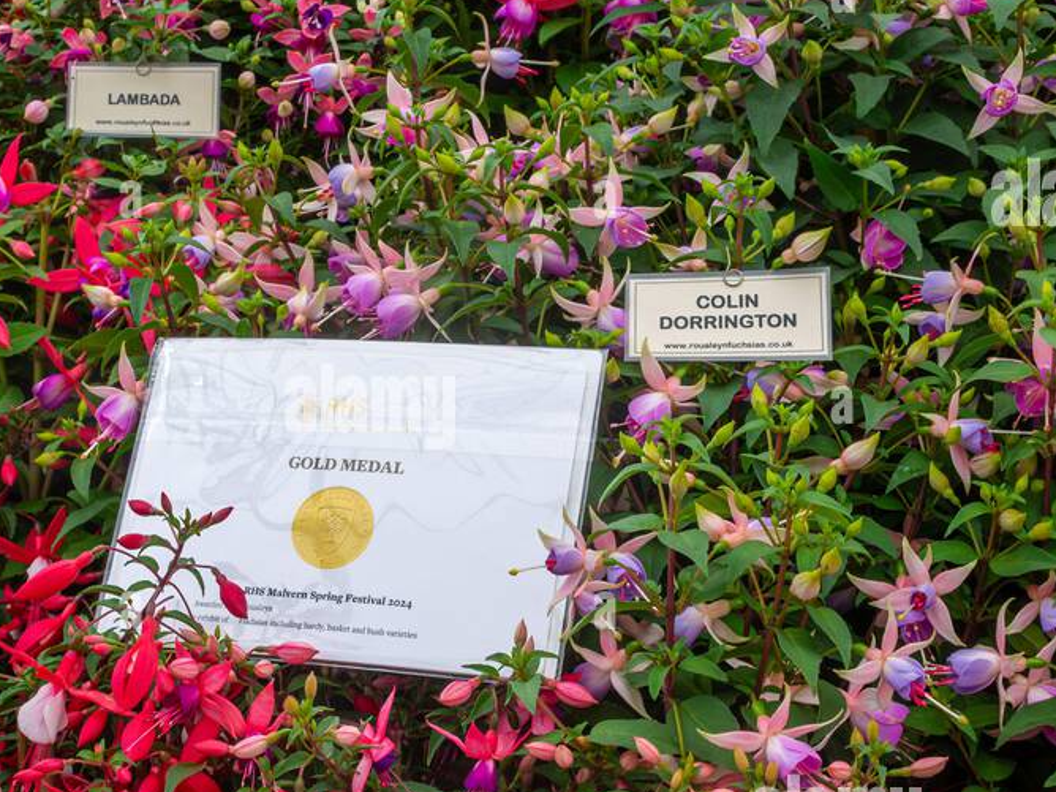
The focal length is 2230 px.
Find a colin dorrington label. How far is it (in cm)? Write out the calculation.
Position in the image: (732, 315)
Edges: (628, 318), (830, 313)
Size in pixels = sqrt((830 - 628)^2 + (318 - 313)^2) = 202 px
Actual size ≈ 13.3 cm
Depth = focal length * actual size / size in pixels = 2230 * 13.3 / 202 = 146.8 cm
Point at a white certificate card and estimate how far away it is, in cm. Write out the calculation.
Position in the image: (370, 489)
Edges: (132, 471), (580, 509)
Size in pixels = sqrt((580 - 132)^2 + (509 - 471)^2) = 450 px
Actual size ≈ 29.0 cm
Depth = focal length * actual size / size in pixels = 2230 * 29.0 / 450 = 143.7 cm
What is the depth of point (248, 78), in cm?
181.4
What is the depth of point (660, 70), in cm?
159.4
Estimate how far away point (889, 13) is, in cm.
151.9
